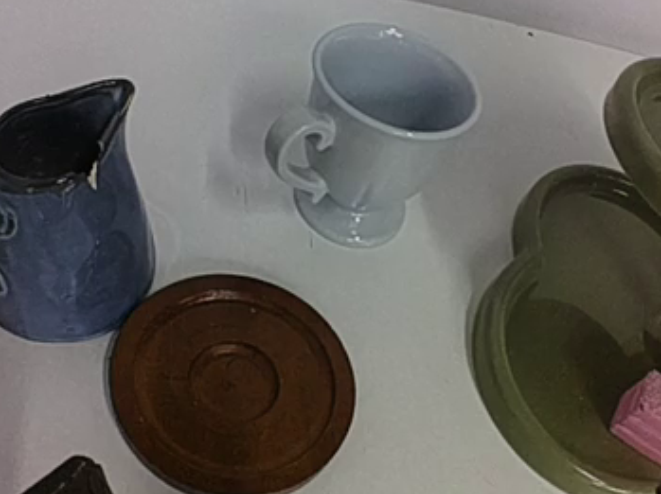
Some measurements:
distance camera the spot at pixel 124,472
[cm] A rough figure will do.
25 cm.

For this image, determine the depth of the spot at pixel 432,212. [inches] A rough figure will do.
15 in.

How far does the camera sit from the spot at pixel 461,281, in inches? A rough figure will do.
14 in.

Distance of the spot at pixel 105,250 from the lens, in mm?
263 mm.

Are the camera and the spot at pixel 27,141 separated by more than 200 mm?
Yes.

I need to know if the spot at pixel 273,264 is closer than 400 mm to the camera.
Yes.

